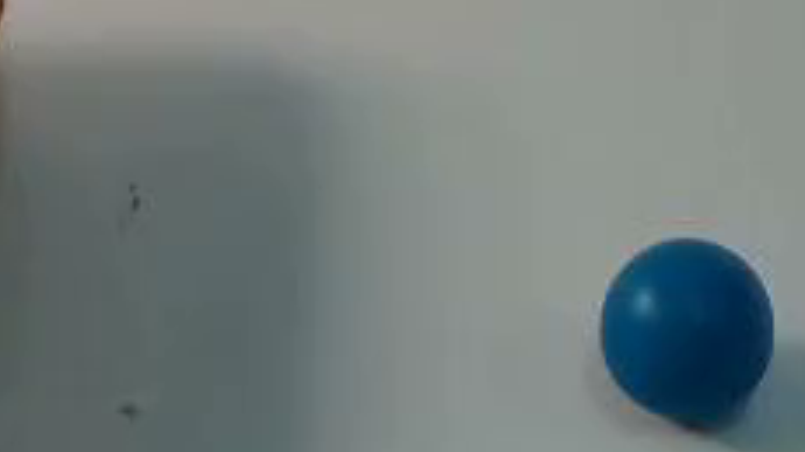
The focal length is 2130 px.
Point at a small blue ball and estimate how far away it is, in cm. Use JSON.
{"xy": [687, 331], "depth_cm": 50.3}
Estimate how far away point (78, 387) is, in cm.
54.0
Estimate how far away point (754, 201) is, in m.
0.592
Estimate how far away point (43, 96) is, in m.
0.616
